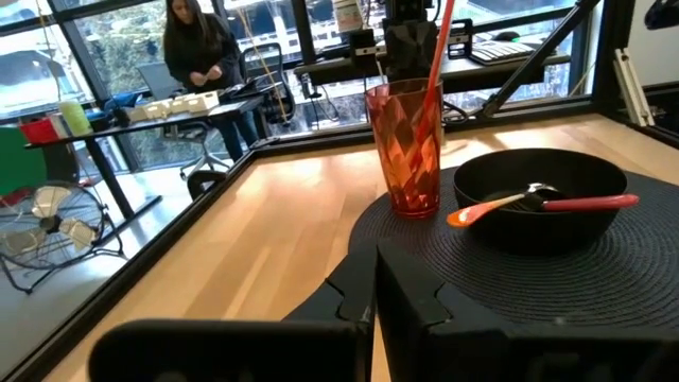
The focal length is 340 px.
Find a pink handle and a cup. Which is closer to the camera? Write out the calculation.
Pink handle: pixel (621, 201), depth ≈ 25.7 cm
Cup: pixel (406, 138), depth ≈ 40.6 cm
Compare the depths: 25.7 < 40.6
Answer: pink handle
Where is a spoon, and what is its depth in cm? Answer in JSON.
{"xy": [460, 219], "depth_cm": 30.4}
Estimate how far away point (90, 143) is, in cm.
262.9
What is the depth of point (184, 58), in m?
2.574
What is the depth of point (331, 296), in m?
0.067
